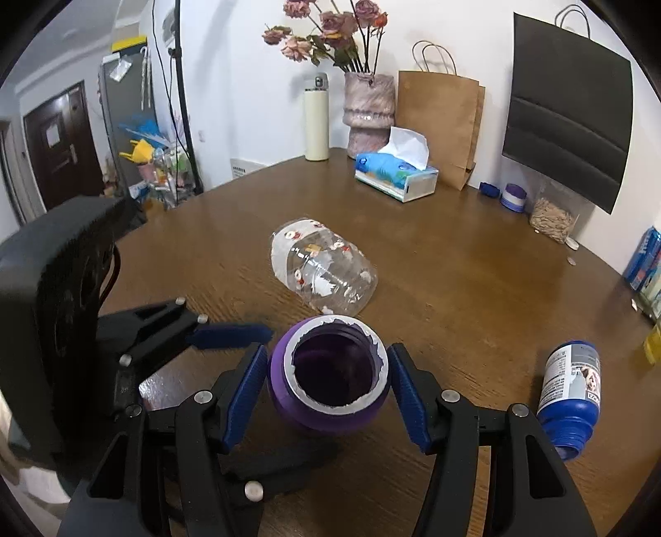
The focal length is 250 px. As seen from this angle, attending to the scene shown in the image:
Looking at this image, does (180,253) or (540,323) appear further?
(180,253)

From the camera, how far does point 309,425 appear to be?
92 mm

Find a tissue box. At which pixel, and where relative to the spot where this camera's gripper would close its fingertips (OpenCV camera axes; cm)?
(396, 174), offset (11.9, -22.1, 27.1)

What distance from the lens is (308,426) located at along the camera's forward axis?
0.301ft

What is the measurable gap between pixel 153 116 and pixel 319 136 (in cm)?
242.4

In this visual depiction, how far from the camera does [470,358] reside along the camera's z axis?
0.201 metres

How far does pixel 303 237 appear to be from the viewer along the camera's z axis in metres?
0.225

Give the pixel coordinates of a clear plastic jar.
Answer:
(326, 264)

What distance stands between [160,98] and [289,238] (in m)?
2.518

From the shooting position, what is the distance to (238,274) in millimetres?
289

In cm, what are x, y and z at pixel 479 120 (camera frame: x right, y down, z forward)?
(33.6, -35.2, 40.2)

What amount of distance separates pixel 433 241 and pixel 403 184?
4.95 inches

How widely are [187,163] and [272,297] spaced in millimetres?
1709

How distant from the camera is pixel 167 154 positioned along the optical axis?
133.8 cm

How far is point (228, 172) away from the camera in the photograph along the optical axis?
4.316 ft

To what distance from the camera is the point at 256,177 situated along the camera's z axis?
52.0cm

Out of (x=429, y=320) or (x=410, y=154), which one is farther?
(x=410, y=154)

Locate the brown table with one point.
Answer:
(475, 298)

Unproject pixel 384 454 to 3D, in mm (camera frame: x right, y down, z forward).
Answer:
(41, 124, 147)

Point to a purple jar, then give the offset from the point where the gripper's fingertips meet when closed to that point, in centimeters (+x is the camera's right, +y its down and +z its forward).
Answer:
(330, 382), offset (0.1, 2.3, 1.0)

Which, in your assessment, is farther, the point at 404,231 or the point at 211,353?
the point at 404,231

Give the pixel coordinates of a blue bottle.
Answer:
(572,392)
